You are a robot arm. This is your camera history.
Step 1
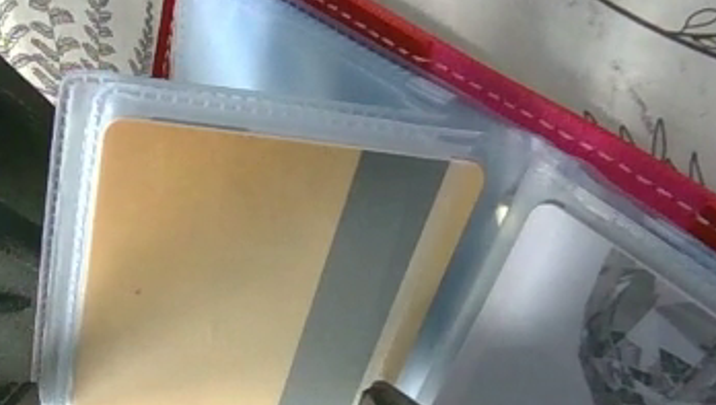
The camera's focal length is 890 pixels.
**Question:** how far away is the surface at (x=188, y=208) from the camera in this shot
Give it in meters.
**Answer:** 0.121 metres

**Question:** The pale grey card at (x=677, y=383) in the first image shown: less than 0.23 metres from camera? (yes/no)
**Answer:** yes

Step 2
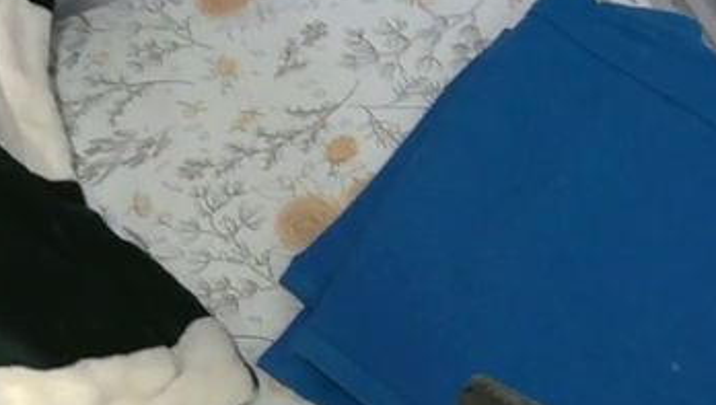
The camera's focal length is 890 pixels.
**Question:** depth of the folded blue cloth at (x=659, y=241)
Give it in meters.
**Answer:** 0.482 metres

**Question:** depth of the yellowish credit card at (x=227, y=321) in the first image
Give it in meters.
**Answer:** 0.132 metres

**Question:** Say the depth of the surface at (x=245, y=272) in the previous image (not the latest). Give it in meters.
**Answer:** 0.128 metres

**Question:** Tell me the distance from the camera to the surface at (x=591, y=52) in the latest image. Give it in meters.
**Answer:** 0.550 metres

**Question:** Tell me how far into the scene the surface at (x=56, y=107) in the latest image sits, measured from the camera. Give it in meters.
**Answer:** 0.565 metres

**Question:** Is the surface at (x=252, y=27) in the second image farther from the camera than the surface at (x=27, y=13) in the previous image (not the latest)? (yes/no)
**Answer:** yes

